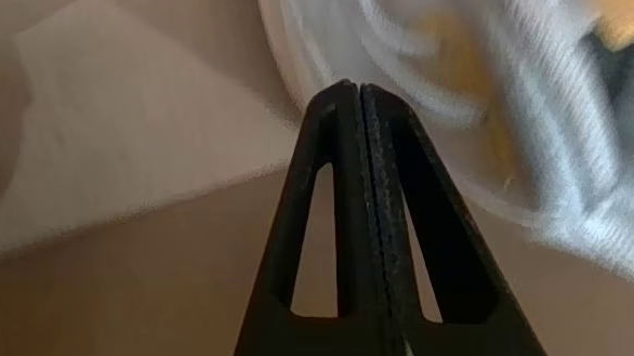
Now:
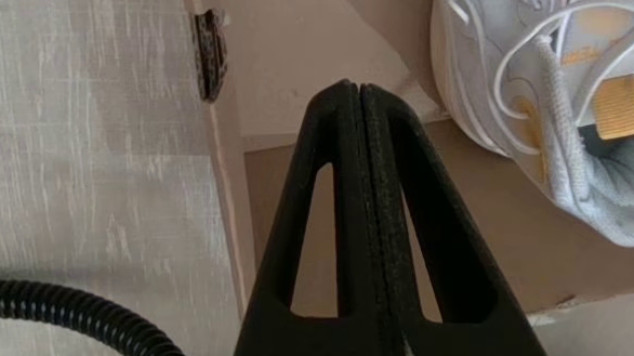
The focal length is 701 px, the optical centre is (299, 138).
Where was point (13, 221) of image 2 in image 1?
out of view
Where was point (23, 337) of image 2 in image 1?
out of view
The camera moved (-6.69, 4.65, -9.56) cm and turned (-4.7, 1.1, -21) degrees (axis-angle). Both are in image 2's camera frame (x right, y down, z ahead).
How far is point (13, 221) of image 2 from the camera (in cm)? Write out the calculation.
Same point in image 1: out of view, so can't triangulate
Estimated depth ≈ 39.2 cm
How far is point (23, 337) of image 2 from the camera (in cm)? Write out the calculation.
Same point in image 1: out of view, so can't triangulate
Estimated depth ≈ 45.8 cm
